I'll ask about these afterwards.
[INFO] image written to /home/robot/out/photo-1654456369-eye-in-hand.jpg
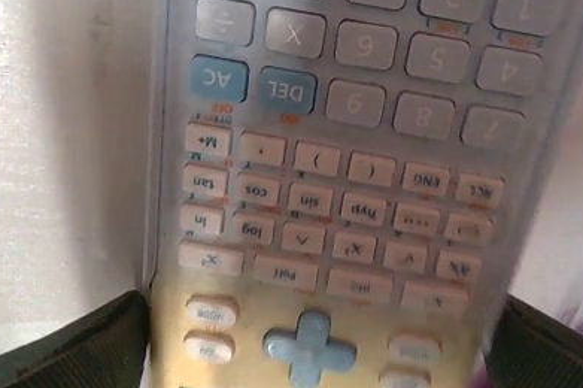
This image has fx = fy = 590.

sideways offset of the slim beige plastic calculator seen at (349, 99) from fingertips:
Right by 7 millimetres
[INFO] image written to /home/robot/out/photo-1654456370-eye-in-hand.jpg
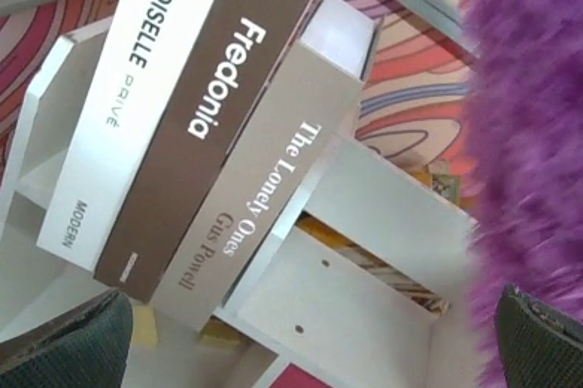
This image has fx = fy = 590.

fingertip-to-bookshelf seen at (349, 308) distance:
380 millimetres
